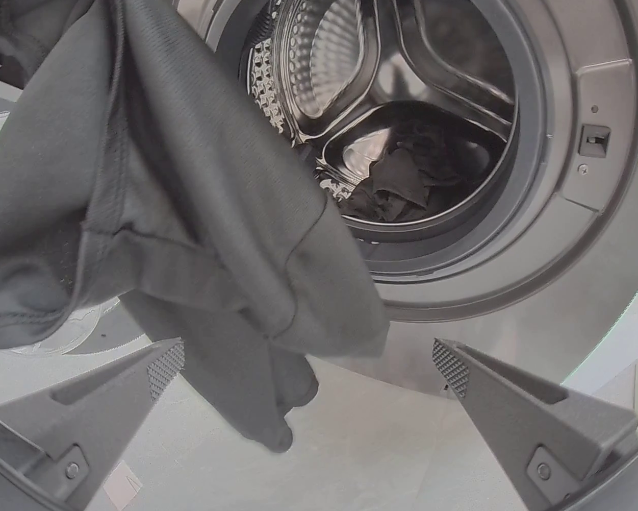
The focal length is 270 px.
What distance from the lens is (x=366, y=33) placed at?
0.334 m

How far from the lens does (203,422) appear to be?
0.479 meters

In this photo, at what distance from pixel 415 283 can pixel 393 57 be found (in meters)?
0.352

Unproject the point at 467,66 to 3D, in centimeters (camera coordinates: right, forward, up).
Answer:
(24.2, 31.8, 28.3)

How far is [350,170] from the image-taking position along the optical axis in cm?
55.1

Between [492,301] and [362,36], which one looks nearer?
[492,301]

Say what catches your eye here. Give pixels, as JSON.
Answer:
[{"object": "garment", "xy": [149, 173]}]

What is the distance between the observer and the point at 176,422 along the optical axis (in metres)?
0.480

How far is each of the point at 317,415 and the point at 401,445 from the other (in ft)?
0.514

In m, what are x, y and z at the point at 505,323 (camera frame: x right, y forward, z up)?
(0.195, 0.249, -0.077)

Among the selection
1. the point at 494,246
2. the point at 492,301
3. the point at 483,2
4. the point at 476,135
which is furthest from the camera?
the point at 476,135

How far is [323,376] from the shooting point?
521mm

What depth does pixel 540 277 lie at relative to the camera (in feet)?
0.650

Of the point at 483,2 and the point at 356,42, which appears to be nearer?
the point at 483,2

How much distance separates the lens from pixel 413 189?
0.338 meters

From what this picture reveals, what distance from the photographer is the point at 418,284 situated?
0.274 meters

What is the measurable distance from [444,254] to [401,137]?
23.5cm

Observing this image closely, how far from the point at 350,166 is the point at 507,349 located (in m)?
0.436
